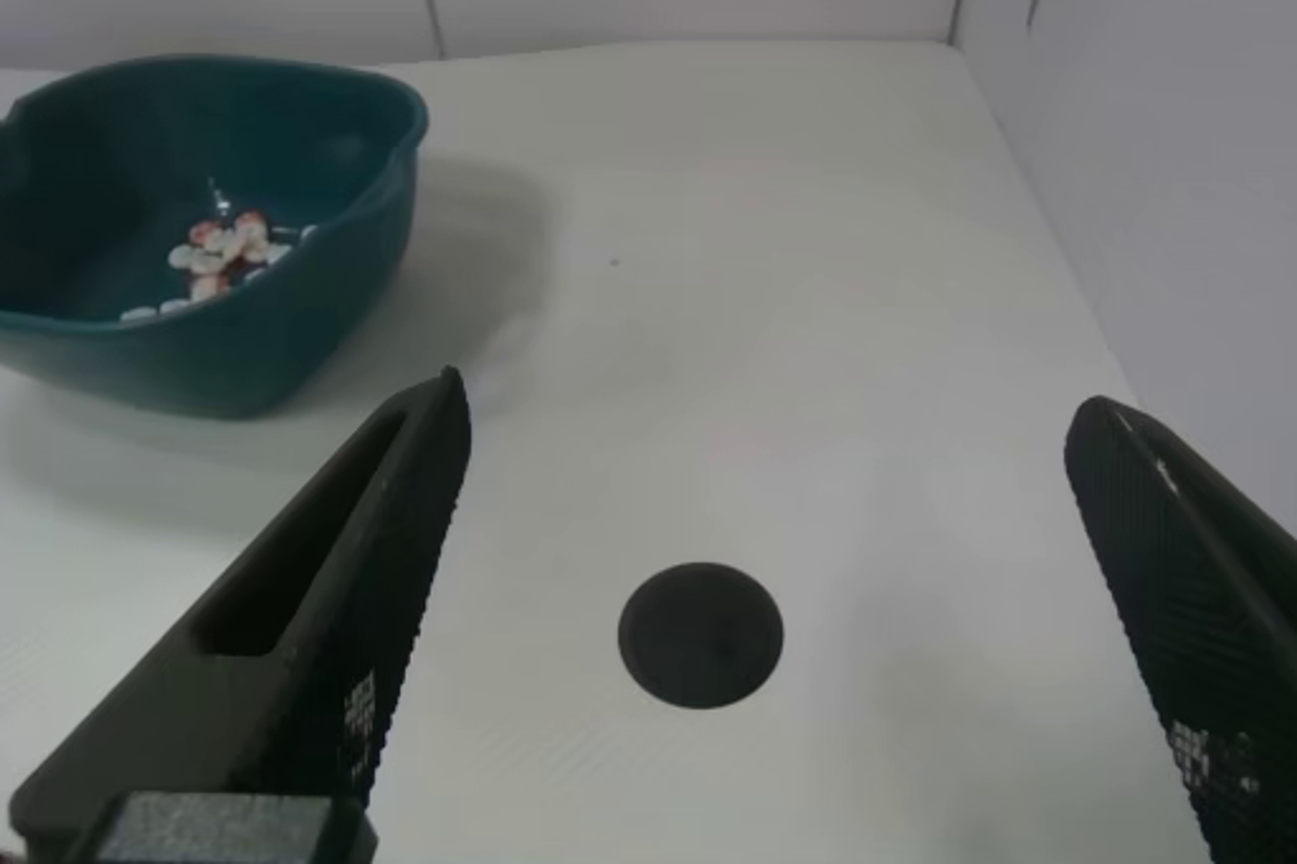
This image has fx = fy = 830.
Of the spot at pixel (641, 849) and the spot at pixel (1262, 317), the spot at pixel (641, 849) is lower.
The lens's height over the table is 26.7 cm.
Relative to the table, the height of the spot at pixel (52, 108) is 8.0 cm.
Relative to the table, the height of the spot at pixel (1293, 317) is 8.5 cm.
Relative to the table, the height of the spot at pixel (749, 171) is 0.0 cm.
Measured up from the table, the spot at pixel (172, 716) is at 20.0 cm.
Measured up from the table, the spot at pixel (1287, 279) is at 9.2 cm.
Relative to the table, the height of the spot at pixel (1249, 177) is 10.6 cm.
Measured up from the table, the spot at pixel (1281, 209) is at 10.7 cm.
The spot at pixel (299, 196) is 2.1 cm above the table.
